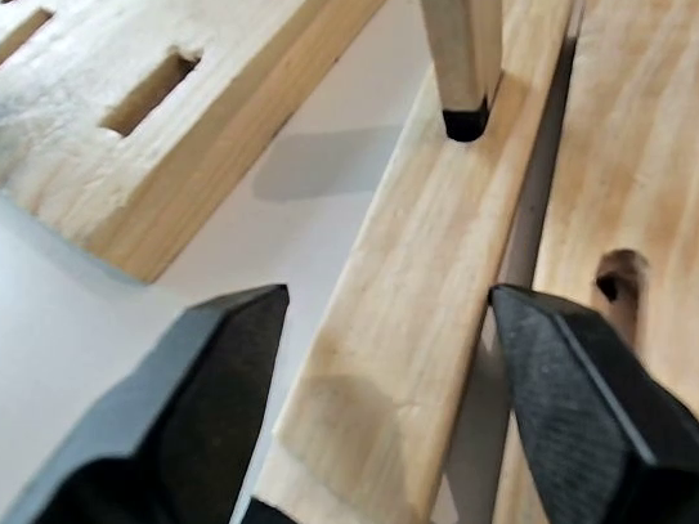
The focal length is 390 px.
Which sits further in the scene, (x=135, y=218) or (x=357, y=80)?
(x=357, y=80)

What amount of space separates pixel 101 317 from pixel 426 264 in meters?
0.106

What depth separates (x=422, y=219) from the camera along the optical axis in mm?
106

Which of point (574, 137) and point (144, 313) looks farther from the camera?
point (144, 313)

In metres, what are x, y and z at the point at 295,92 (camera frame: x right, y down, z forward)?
(-0.020, -0.063, 0.151)

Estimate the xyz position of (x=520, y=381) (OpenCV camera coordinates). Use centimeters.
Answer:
(3.7, 2.6, 8.1)

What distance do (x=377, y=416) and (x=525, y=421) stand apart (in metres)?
0.032

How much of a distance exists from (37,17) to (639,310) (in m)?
0.238

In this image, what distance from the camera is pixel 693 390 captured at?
0.241ft

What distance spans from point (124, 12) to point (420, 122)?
0.412 feet

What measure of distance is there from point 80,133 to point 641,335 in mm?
169

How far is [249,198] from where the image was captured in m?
0.141

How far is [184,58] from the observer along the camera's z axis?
0.142 metres

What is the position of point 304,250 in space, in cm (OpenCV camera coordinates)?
(-1.4, -0.4, 12.9)

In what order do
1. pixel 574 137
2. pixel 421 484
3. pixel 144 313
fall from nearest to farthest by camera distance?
pixel 421 484 → pixel 574 137 → pixel 144 313

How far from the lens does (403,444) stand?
0.084 meters

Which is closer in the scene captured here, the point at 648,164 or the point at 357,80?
the point at 648,164

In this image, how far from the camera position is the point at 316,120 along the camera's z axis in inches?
5.98

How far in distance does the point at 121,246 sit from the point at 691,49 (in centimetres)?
17.5

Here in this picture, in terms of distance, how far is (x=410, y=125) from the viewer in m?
0.120

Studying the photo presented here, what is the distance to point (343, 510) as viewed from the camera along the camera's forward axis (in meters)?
0.082

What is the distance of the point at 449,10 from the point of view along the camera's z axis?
0.276 ft

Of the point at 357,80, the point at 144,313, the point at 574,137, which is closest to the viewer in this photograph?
the point at 574,137
